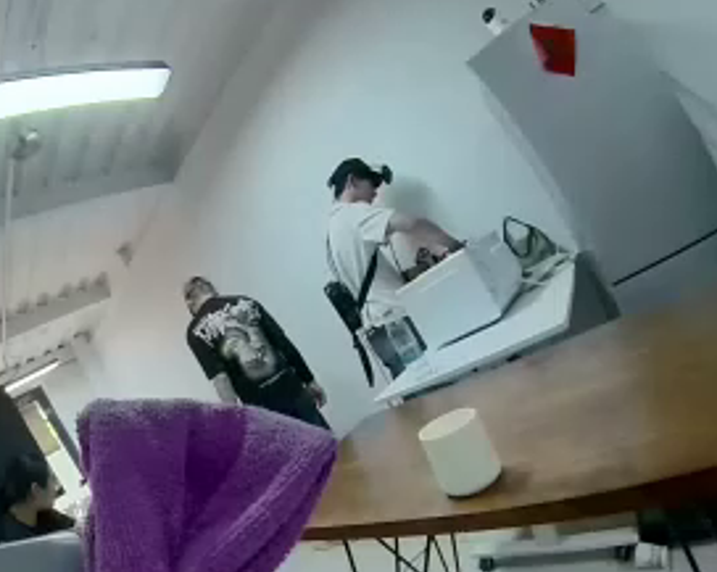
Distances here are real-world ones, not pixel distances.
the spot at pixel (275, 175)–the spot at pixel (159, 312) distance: 2.1 m
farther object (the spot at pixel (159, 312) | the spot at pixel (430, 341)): The spot at pixel (159, 312)
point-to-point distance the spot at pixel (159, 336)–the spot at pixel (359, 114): 3.0 m
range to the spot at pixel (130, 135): 2.8 m
